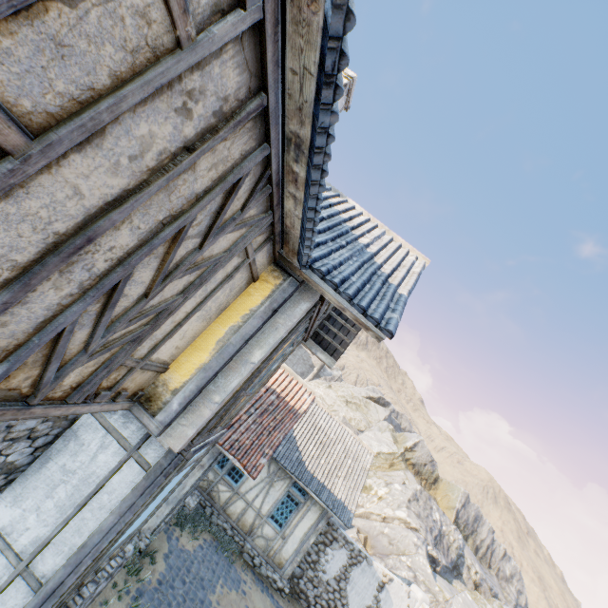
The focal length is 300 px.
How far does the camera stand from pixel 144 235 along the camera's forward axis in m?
2.14

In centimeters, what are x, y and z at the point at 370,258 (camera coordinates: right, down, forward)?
(126, -86, 580)

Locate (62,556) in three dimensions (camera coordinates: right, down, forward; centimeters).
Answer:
(-321, 334, 403)

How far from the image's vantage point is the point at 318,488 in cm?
1263

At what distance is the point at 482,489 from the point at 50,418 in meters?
89.8

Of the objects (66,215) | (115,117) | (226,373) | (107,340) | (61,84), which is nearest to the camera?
(61,84)

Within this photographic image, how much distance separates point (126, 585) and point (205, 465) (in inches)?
110

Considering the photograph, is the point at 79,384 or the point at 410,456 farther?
the point at 410,456

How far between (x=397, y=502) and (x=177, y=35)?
1140 inches

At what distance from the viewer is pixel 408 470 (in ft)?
103

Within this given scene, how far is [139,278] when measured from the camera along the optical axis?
2422 millimetres

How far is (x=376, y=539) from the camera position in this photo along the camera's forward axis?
20500mm

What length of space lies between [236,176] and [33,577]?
562 cm

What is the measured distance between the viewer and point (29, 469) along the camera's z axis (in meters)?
4.29

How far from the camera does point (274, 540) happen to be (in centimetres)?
1222

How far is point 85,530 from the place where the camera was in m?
4.12

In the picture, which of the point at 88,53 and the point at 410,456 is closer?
the point at 88,53

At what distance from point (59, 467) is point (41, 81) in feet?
16.8

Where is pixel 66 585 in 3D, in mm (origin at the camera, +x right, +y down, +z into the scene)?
(-3076, 3656, 3945)

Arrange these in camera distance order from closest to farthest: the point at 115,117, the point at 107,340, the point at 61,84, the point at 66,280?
1. the point at 61,84
2. the point at 115,117
3. the point at 66,280
4. the point at 107,340

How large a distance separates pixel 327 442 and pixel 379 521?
13315mm

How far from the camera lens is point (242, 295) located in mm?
4613

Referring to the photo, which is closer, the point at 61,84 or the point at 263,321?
the point at 61,84
